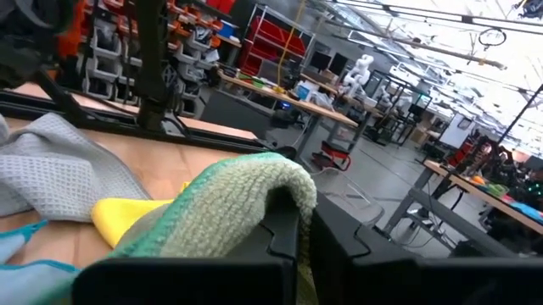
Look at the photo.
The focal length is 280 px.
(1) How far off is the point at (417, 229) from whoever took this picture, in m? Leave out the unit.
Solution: 2.90
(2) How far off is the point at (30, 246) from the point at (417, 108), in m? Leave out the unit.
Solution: 5.69
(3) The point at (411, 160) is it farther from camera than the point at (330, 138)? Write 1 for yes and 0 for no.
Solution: 1
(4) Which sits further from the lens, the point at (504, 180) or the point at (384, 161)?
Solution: point at (384, 161)
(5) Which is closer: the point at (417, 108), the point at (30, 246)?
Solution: point at (30, 246)
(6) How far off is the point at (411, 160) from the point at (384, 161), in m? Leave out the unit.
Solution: 0.47
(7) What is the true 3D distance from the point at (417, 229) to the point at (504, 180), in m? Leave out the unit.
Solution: 0.92
